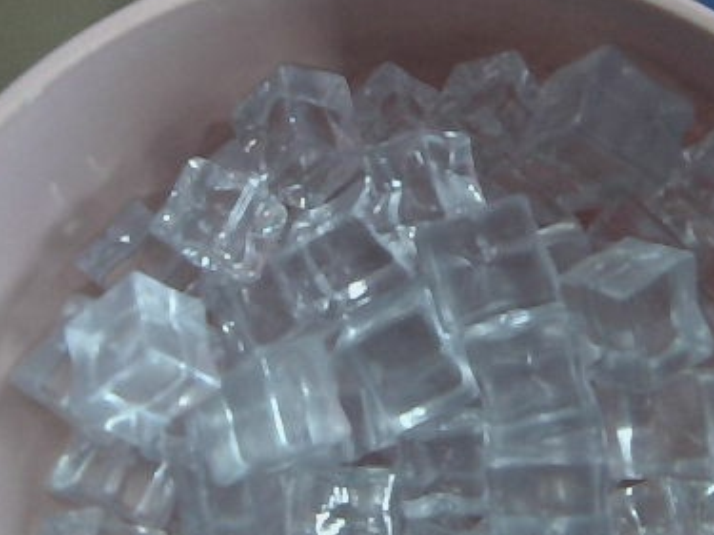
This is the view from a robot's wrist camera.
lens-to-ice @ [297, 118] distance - 0.190m
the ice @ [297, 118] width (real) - 0.024m
